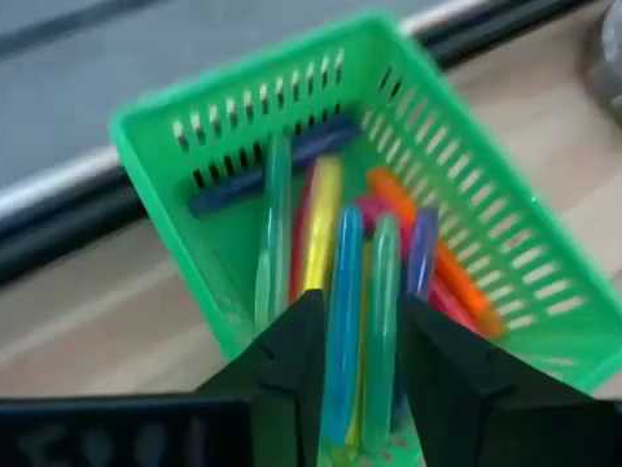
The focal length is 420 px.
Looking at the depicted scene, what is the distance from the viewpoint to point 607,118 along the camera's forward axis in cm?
22.0

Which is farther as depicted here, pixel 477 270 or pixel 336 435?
pixel 477 270

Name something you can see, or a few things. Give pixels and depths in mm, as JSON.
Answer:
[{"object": "green bin", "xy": [363, 234], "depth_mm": 154}]

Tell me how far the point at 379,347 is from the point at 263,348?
73 mm

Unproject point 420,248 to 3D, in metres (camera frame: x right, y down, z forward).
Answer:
(0.039, 0.005, 0.148)

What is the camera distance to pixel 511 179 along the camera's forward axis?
13.9 cm

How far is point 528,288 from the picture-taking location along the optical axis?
150 mm

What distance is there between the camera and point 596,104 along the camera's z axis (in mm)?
224

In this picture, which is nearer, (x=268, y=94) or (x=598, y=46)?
(x=268, y=94)

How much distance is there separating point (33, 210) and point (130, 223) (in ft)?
0.113

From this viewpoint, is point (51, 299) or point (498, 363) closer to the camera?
point (498, 363)

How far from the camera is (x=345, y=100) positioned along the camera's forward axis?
0.186 metres

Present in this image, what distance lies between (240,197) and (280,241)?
1.40 inches

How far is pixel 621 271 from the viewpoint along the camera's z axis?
0.617 ft

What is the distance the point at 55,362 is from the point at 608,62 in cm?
29.3

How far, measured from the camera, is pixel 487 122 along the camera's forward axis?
211 millimetres

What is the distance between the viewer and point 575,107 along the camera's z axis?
0.221 meters

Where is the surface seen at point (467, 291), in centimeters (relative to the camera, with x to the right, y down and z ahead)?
(6.2, 2.3, 16.3)
